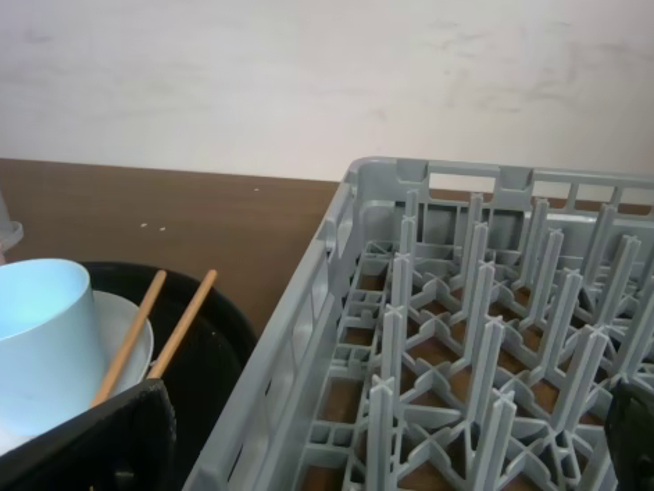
Q: how much to nudge the hand left or right for the rack near [526, 324]
1) right by 11.3 centimeters 2) left by 11.3 centimeters
A: 1
Q: The rack near [526, 324]: still ahead of the fingertips after they advance 10 centimeters in the direction they face?
1) Yes 2) No
A: 1
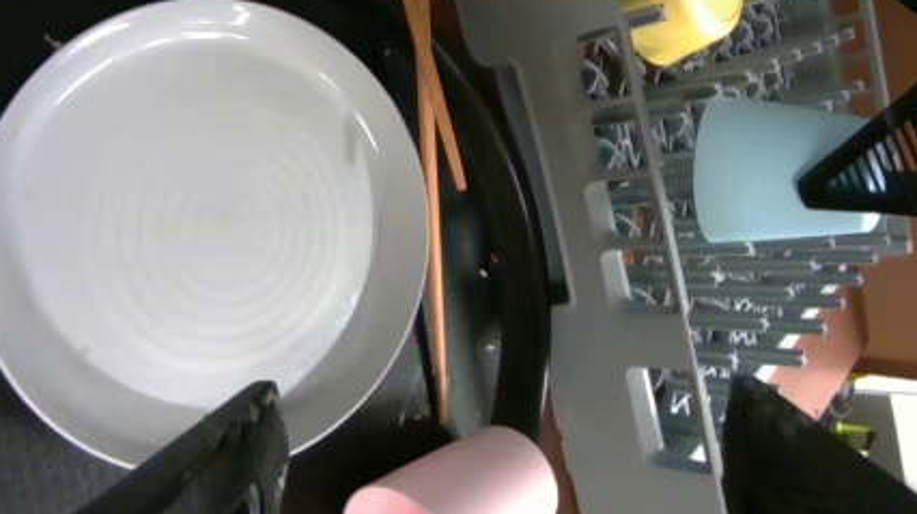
Q: how much to nudge the hand left or right for the plate near [186, 231]
1) right by 13.0 centimeters 2) left by 13.0 centimeters
A: 2
Q: The plate near [186, 231]: still ahead of the fingertips after they advance 40 centimeters in the direction they face?
1) No 2) Yes
A: 1
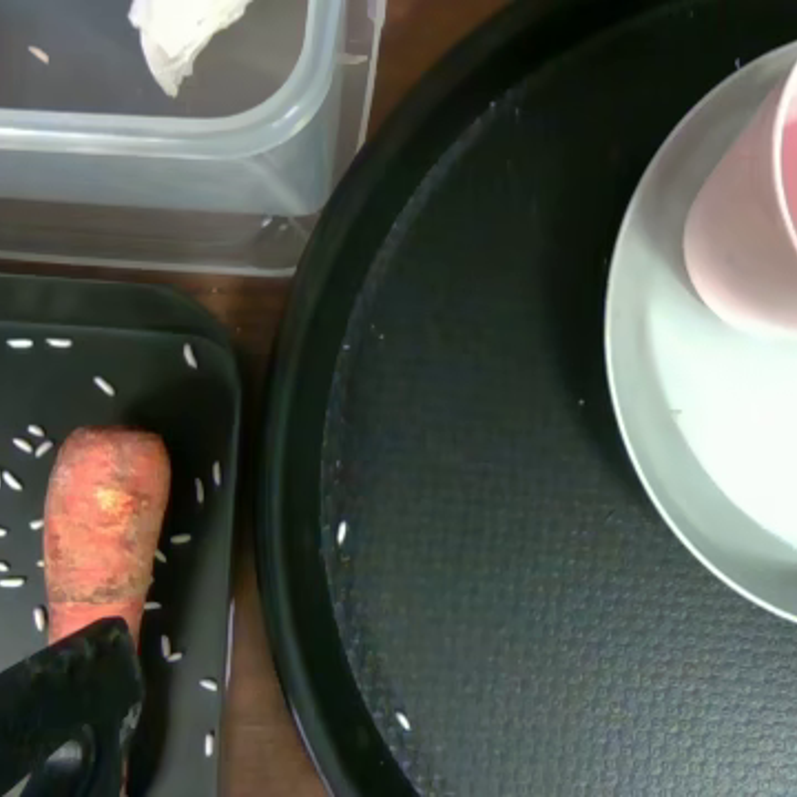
Q: how much to nudge the hand left or right for the carrot near [105, 532]
1) left by 10.3 centimeters 2) right by 10.3 centimeters
A: 1
Q: The carrot near [105, 532]: still ahead of the fingertips after they advance 6 centimeters in the direction they face?
1) Yes 2) No
A: 1
